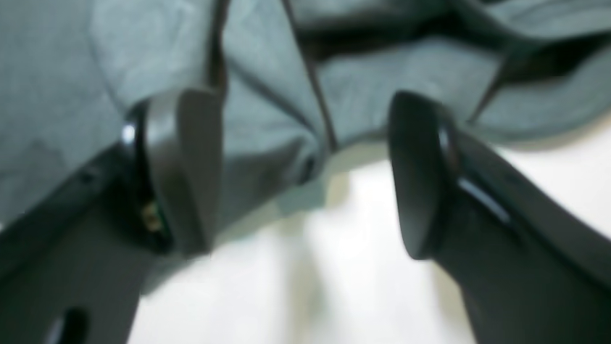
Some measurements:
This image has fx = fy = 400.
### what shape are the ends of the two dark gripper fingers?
they have rounded, blunt ends.

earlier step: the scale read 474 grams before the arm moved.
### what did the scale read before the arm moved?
it read 474 grams.

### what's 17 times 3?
it's 51

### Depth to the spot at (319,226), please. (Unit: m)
0.169 m

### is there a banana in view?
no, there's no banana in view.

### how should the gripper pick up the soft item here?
pinch a raised fold gently

